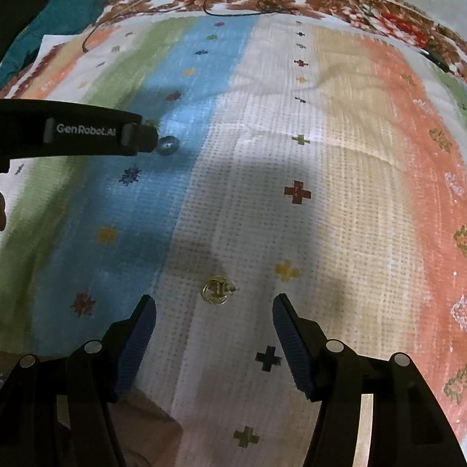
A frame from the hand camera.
Q: Would you mind estimating how wide the gold earring located at (216, 291) is? No need to be exact.
A: A gripper closing on the gold earring located at (216, 291) needs an opening of about 2 centimeters.
Q: How far away from the viewer does the gold earring located at (216, 291) sit? No need to be exact.
A: From the look of it, the gold earring located at (216, 291) is 15 centimeters from the camera.
